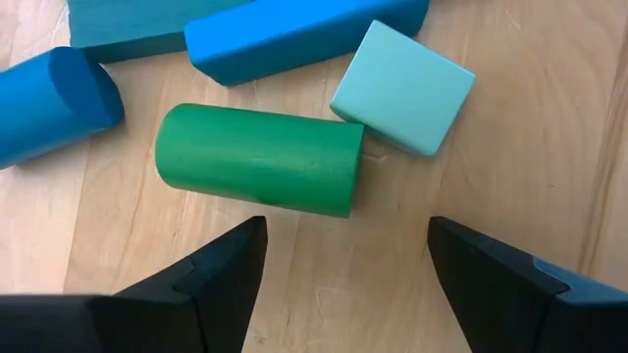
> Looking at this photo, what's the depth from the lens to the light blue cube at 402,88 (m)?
around 0.096 meters
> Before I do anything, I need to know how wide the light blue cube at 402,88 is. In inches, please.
around 1.4 inches
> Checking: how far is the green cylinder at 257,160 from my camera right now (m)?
around 0.092 meters
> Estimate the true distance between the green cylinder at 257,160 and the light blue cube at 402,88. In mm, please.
around 48 millimeters
